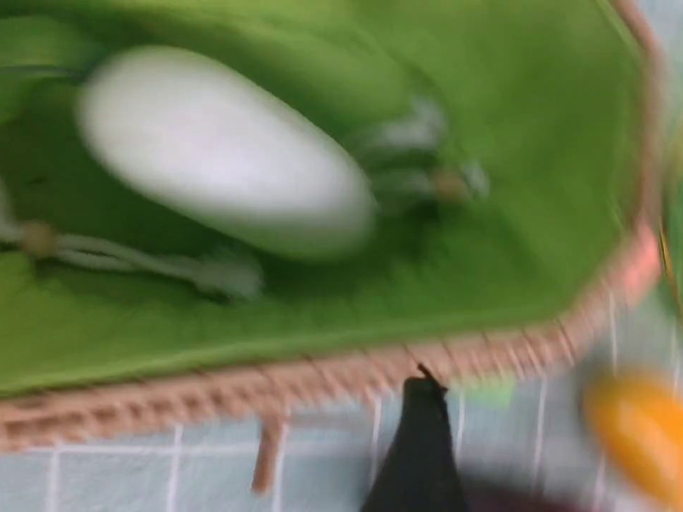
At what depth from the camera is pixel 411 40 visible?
288mm

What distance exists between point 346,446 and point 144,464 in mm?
98

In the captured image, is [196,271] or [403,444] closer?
[403,444]

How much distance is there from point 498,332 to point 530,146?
10.0 centimetres

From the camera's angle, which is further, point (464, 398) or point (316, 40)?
point (464, 398)

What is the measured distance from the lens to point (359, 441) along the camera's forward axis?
33.2 cm

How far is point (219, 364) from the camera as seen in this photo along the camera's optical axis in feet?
0.60

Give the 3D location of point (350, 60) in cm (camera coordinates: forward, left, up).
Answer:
(29.2, -0.4, 8.9)

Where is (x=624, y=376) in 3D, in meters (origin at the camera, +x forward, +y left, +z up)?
(0.361, -0.160, -0.068)

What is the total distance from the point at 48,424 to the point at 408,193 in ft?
0.60

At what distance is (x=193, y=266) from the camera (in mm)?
260

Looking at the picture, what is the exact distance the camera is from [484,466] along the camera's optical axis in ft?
1.16

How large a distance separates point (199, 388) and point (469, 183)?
0.17 metres

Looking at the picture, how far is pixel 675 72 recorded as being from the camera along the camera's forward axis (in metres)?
0.41

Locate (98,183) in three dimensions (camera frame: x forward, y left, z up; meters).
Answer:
(0.266, 0.099, 0.029)

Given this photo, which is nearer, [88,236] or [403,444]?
[403,444]

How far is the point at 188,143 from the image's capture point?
8.59 inches

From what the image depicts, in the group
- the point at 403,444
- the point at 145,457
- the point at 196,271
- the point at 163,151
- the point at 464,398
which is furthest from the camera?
the point at 464,398

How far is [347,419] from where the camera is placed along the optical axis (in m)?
0.33

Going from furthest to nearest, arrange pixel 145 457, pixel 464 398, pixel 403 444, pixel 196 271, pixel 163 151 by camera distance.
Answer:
1. pixel 464 398
2. pixel 145 457
3. pixel 196 271
4. pixel 163 151
5. pixel 403 444

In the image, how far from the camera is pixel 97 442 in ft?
0.96

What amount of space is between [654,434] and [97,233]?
282 millimetres

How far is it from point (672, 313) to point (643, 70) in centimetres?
22.6
